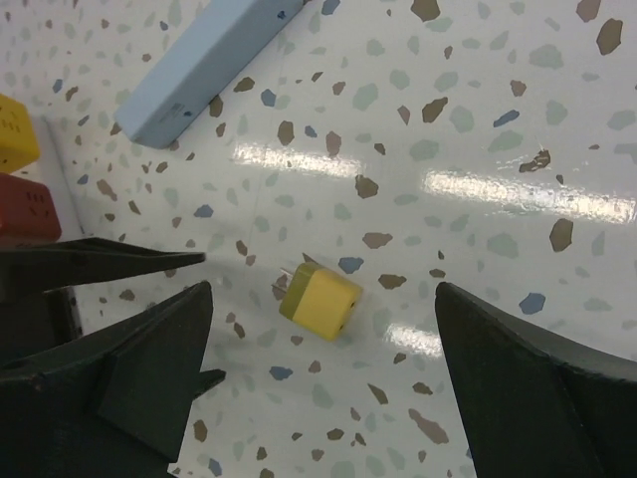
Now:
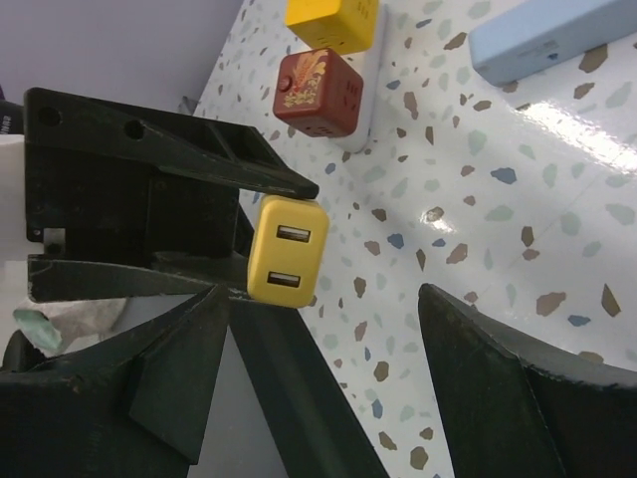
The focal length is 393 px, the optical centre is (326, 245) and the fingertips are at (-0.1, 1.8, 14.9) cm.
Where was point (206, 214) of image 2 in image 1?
out of view
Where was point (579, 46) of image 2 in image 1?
[201, 101]
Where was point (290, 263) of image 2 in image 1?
out of view
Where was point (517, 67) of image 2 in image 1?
[167, 130]
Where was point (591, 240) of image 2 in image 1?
[279, 228]
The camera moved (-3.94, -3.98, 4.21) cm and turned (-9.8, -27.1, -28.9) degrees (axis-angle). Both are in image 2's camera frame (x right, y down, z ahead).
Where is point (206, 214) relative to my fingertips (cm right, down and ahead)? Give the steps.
Same point in image 1: out of view, so can't triangulate
Depth by eye ≈ 21.7 cm
Right of the camera = (x - centre x) * depth / focal length = (206 - 326) * 21.7 / 393 = -6.6 cm
Down from the camera = (y - centre y) * depth / focal length = (214 - 245) * 21.7 / 393 = -1.7 cm
Offset = (right, down, depth) - fingertips = (-6.6, -1.7, 21.7) - (-0.1, 1.8, 14.9) = (-6.5, -3.5, 6.8) cm
Between the fingers? no
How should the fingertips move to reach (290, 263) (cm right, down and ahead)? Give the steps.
Same point in image 1: out of view, so can't triangulate
Depth by eye ≈ 14.6 cm
Right of the camera = (x - centre x) * depth / focal length = (290 - 326) * 14.6 / 393 = -1.3 cm
Down from the camera = (y - centre y) * depth / focal length = (263 - 245) * 14.6 / 393 = 0.7 cm
Offset = (right, down, depth) - fingertips = (-1.3, 0.7, 14.6) - (-0.1, 1.8, 14.9) = (-1.2, -1.1, -0.3) cm
Between the fingers? maybe
